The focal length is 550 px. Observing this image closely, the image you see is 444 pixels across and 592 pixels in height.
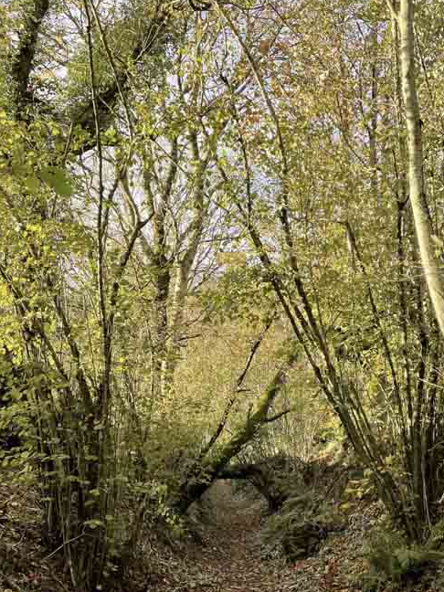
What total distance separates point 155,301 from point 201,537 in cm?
680

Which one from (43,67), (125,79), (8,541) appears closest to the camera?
(8,541)

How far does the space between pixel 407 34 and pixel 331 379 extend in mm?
3190

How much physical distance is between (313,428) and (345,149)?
30.7ft

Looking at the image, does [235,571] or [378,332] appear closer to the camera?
[378,332]

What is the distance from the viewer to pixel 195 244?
8.99 meters

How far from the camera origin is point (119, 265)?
20.0ft

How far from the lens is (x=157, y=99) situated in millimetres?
5701

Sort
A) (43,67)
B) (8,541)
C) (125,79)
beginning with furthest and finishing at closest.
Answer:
(43,67) → (125,79) → (8,541)

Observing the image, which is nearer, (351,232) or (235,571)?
(351,232)

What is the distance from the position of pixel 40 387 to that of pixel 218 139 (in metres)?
3.13

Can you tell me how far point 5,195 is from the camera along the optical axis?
197 inches

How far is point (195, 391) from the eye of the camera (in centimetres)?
1065

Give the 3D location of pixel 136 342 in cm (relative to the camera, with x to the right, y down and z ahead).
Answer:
(-98, 54, 625)

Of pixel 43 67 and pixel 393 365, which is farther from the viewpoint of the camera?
pixel 43 67

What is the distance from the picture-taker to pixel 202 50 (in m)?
6.77

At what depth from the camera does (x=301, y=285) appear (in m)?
5.56

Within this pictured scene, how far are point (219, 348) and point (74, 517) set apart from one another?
732cm

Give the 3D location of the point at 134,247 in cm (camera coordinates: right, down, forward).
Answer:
(-107, -58, 682)

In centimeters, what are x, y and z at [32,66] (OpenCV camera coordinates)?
(-349, -419, 1067)

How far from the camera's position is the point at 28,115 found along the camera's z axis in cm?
964

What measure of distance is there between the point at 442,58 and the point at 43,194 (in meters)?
4.08

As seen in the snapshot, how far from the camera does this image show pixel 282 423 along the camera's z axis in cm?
1549
